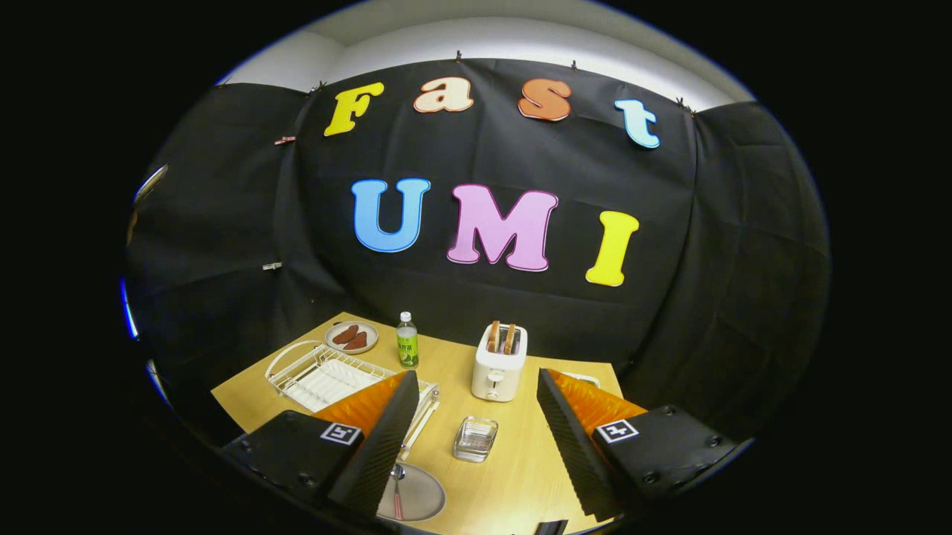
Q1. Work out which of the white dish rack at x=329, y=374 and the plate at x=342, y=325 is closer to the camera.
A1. white dish rack

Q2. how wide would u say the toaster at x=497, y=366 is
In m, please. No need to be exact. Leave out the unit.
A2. 0.11

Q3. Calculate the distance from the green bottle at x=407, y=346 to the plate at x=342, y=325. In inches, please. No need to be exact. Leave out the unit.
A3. 15

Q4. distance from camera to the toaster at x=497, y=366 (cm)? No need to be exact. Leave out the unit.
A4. 51

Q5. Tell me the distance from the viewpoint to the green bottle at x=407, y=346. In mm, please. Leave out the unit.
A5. 618

